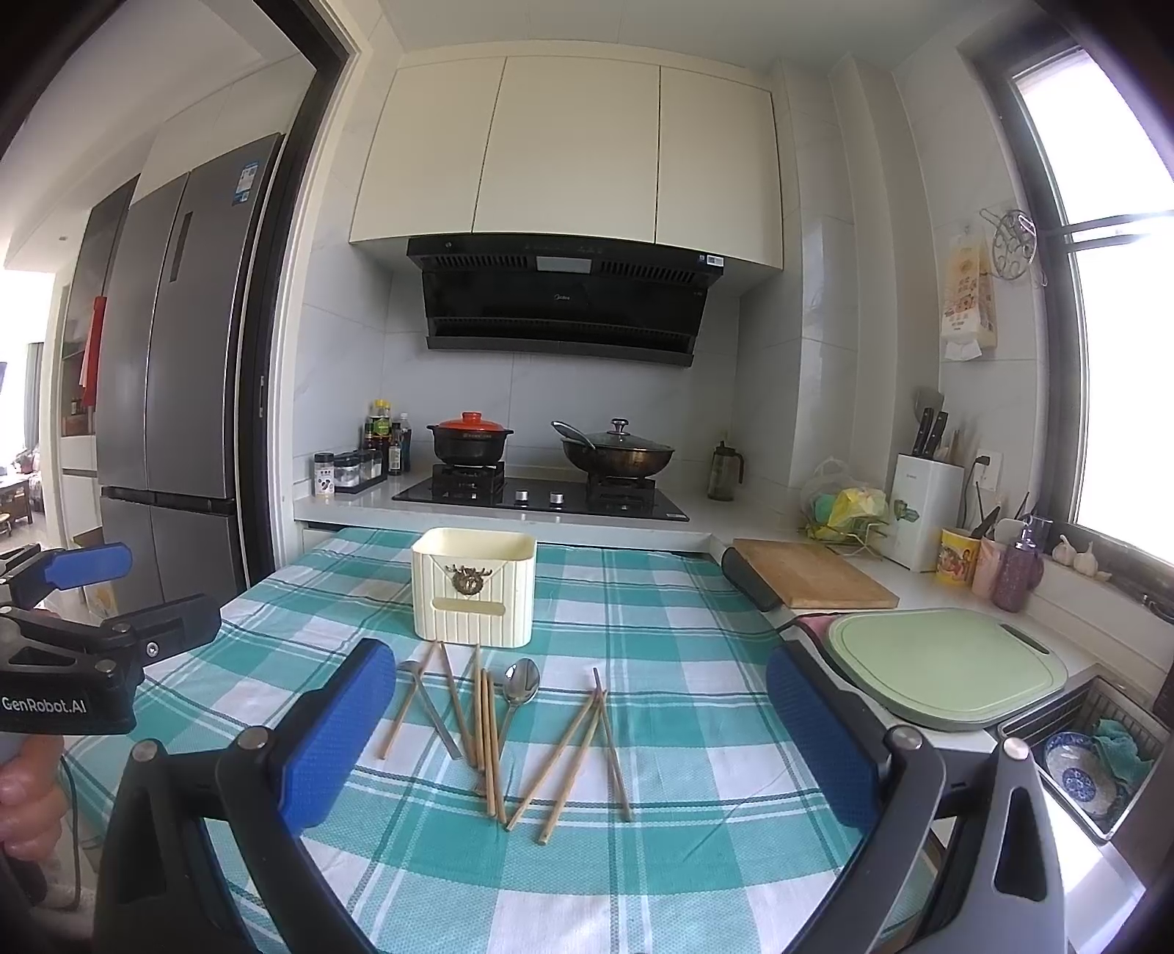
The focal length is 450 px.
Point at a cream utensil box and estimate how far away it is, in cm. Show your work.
Pixel: (470, 577)
Edge pixels: (412, 583), (534, 591)
Apparent size = √((534 - 412)² + (591 - 583)²) = 122 px
Physical size ≈ 15.9 cm
Depth = focal length × physical size / apparent size = 450 × 15.9 / 122 = 58.6 cm
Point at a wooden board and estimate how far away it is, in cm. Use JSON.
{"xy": [808, 577], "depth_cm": 67.7}
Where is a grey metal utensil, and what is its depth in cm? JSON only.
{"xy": [409, 667], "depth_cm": 49.5}
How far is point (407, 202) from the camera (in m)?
1.003
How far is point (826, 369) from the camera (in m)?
1.016
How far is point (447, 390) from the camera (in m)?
1.496
